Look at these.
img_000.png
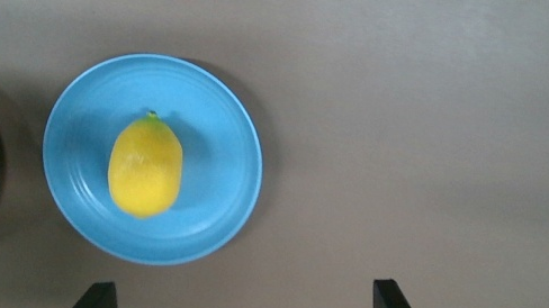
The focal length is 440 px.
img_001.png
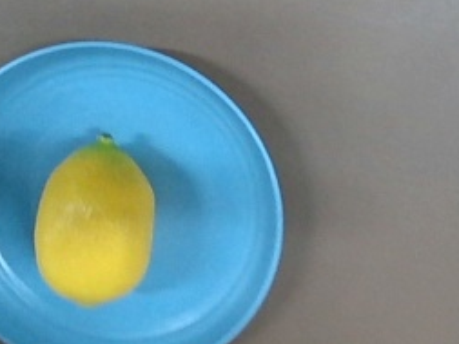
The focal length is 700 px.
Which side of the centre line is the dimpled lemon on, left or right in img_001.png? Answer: Left.
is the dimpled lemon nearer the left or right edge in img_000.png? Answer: Left.
